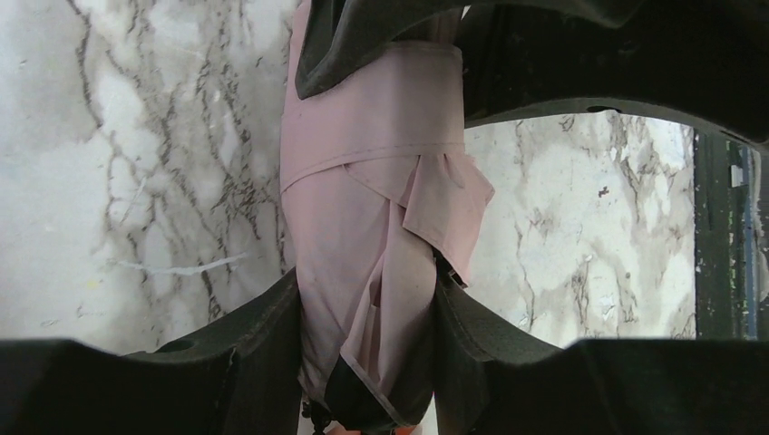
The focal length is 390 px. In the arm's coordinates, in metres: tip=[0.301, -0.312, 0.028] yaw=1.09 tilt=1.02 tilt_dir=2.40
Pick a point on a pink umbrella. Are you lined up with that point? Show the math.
Pink umbrella: at (388, 192)
Going straight down, the gripper lands at: (355, 270)
Error right in the picture ≈ -0.012 m, after correcting for the viewing angle (in raw pixels, the point is right of the landing spot)
Error up in the picture ≈ 0.022 m
Picture right, in the arm's axes = (cos(yaw), sin(yaw)) = (cos(1.09), sin(1.09)) = (0.462, 0.887)
Picture up, in the arm's axes = (-sin(yaw), cos(yaw)) = (-0.887, 0.462)
Move = error right × picture right + error up × picture up = -0.012 × (0.462, 0.887) + 0.022 × (-0.887, 0.462) = (-0.025, 0.000) m
Target = tip + move = (0.301, -0.312) + (-0.025, 0.000) = (0.276, -0.312) m
Distance to move = √((-0.025)² + 0.000²) = 0.025 m
Lined up (within 0.02 m)? 0.025 ≥ 0.02, so no
